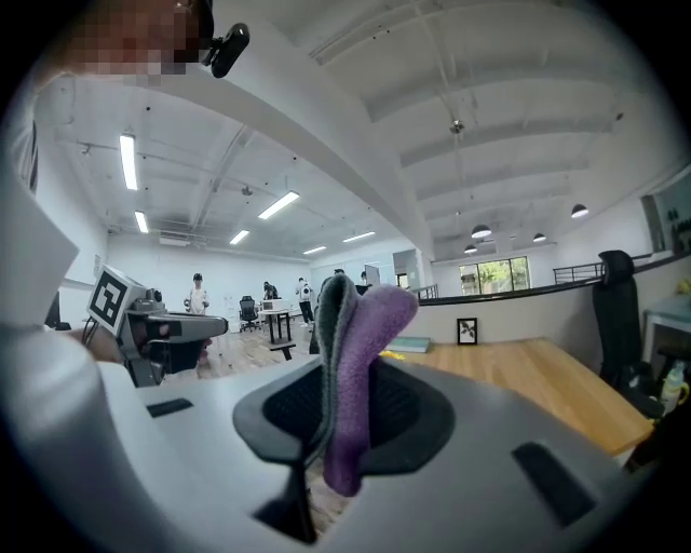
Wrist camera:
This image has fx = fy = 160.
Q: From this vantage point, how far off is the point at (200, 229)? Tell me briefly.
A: About 13.4 feet from the camera.
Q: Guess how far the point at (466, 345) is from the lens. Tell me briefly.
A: Around 2.4 feet.
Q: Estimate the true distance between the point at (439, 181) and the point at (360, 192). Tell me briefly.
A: Straight line: 10.0 feet.
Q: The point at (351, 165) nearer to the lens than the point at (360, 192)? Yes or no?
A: Yes
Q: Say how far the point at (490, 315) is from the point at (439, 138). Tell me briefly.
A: Around 10.7 feet.
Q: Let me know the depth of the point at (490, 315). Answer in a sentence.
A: It's about 2.3 feet away.
